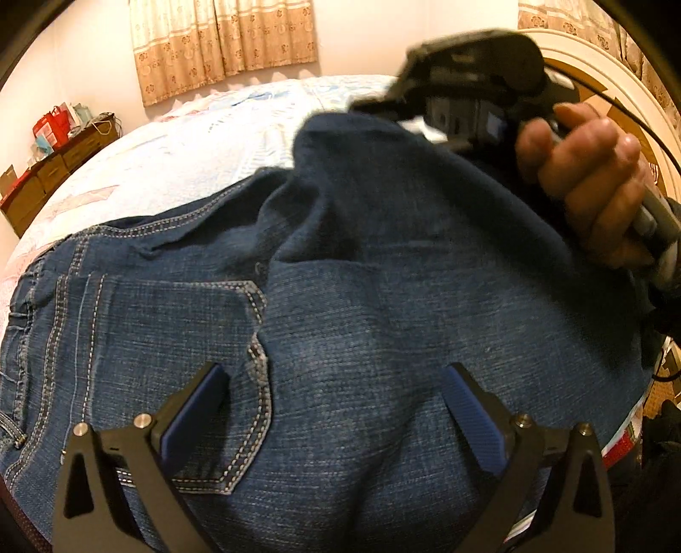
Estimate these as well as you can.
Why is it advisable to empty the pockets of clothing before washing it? Items left in pockets may be ruined by the water or may damage the clothing and the washing machine.
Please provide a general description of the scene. The scene shows a bedroom in which a blue denim garment lies on a bed with a pale patterned cover. A person on the right holds a dark handheld device, and the two jaws of a gripper appear in the foreground. Wooden furniture with assorted items on top stands in the background.
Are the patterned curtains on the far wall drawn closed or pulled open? The patterned curtains on the far wall are drawn closed.
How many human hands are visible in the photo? One human hand is visible in the photo.
Give me the depth of the back pocket at pixel (170, 362). In cm, please. Number only. 10.2
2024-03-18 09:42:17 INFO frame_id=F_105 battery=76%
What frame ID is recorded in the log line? F_105
